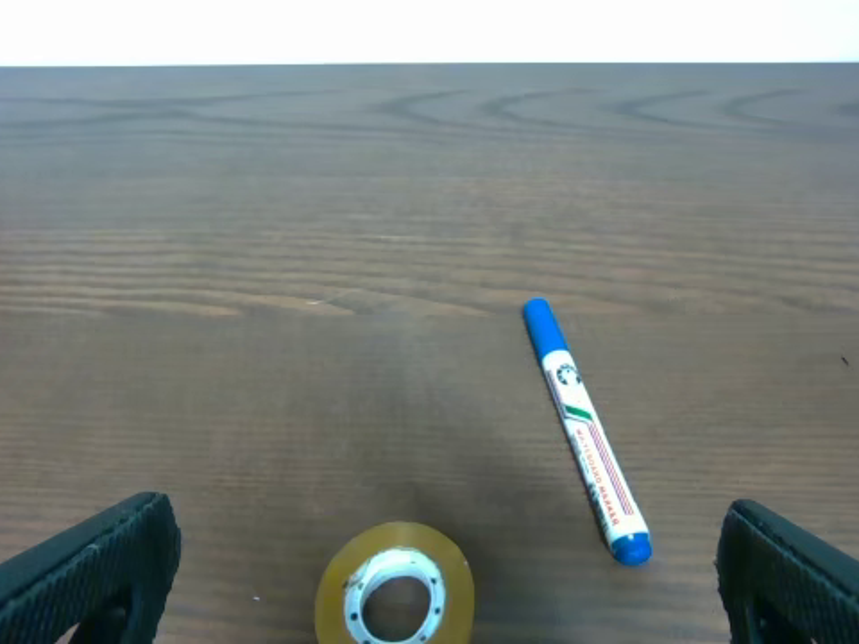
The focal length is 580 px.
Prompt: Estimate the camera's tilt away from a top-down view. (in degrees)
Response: 44

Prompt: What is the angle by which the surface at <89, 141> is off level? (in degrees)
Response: 0

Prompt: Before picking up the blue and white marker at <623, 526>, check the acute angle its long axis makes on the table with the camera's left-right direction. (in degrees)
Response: 81

